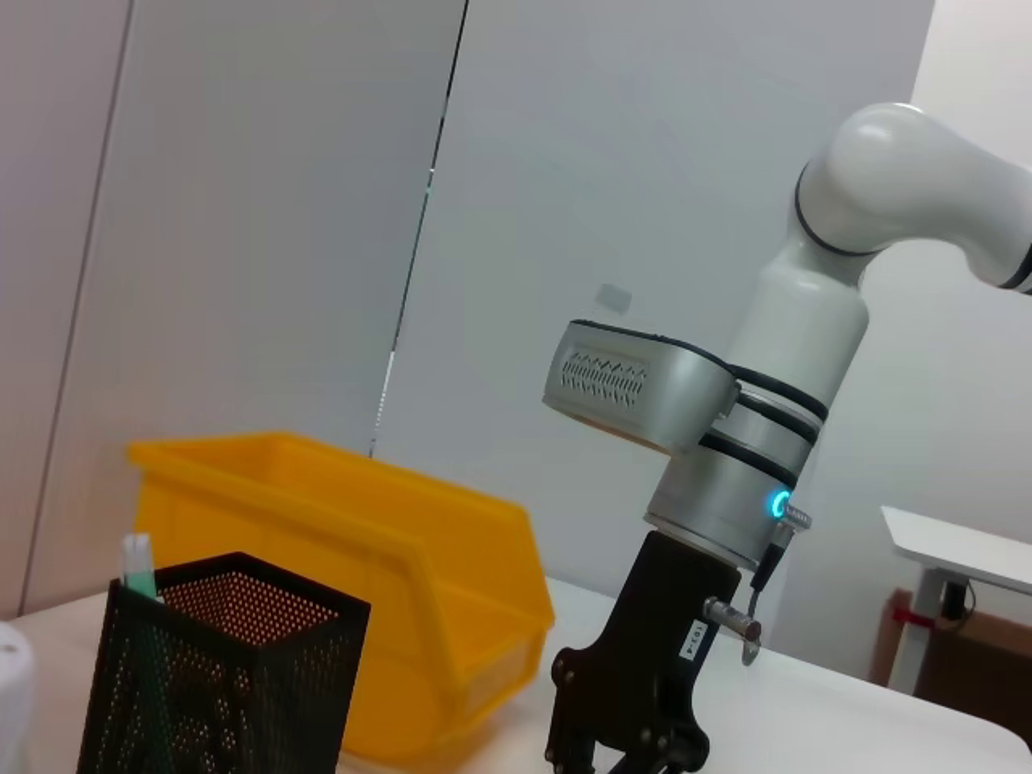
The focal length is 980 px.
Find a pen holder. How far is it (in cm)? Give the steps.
Position in the image: (228, 678)
Edges: (99, 652), (350, 697)
Apparent span = √((350 - 99)² + (697 - 652)²) = 255 px
Real span ≈ 9.4 cm
Distance from the camera = focal length · real span / apparent span = 980 · 9.4 / 255 = 36.1 cm
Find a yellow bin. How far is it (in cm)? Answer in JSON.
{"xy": [442, 555], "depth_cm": 58.8}
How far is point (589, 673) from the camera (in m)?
0.464
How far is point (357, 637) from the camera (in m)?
0.386
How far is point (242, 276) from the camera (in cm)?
67.9
